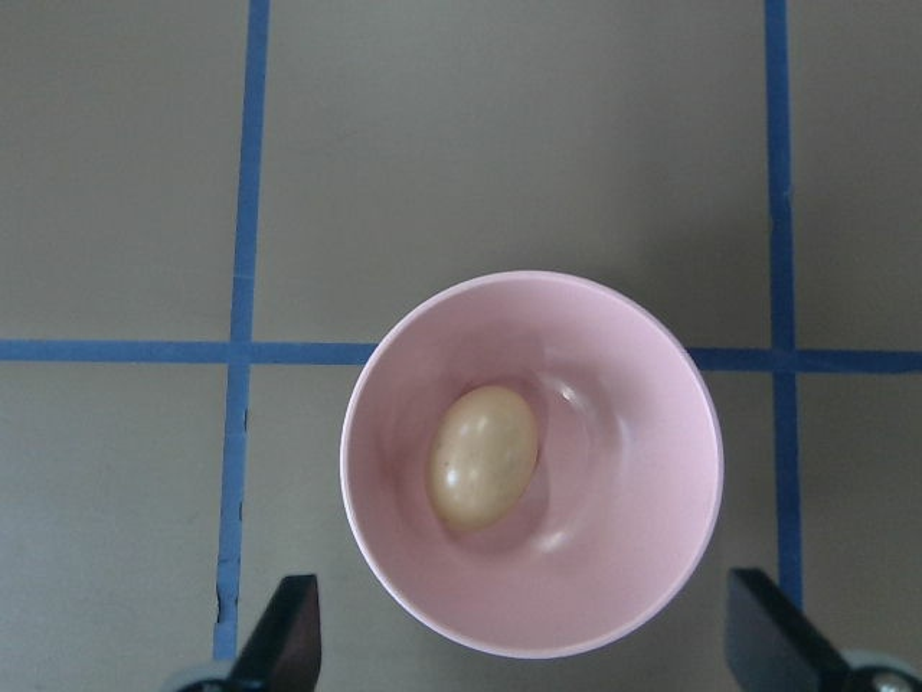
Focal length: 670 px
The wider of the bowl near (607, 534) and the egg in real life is the bowl.
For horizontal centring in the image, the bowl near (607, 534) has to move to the left.
